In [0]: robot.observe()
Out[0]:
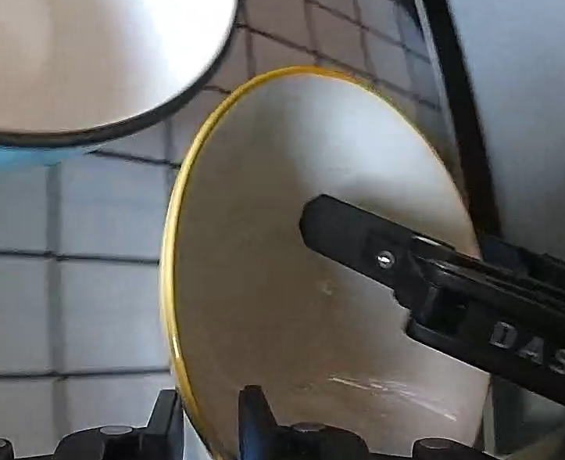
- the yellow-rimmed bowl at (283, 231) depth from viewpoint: 7.4 inches.
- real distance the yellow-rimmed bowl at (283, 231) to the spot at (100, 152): 2.9 inches.
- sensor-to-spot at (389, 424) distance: 7.3 inches.
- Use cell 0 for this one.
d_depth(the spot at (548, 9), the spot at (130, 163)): 3.7 inches.
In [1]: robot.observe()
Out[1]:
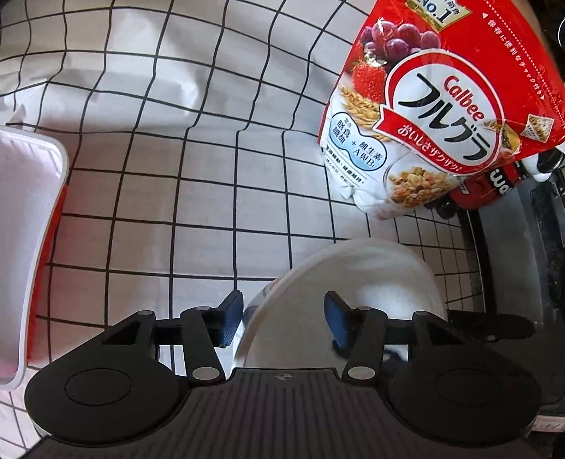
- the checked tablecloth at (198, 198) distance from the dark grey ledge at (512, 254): 16.8 inches.
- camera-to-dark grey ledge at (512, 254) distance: 11.5 inches.
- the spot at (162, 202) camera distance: 7.3 inches.
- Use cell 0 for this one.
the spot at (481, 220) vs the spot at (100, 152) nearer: The spot at (100, 152).
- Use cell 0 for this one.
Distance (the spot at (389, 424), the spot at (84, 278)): 4.5 inches.
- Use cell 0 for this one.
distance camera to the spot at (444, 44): 14.0 inches.
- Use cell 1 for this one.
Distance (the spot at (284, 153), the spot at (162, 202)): 5.0 inches.
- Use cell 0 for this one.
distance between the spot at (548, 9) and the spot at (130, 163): 10.2 inches.
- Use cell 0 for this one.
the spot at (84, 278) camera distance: 7.5 inches.
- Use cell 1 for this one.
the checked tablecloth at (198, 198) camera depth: 7.9 inches.
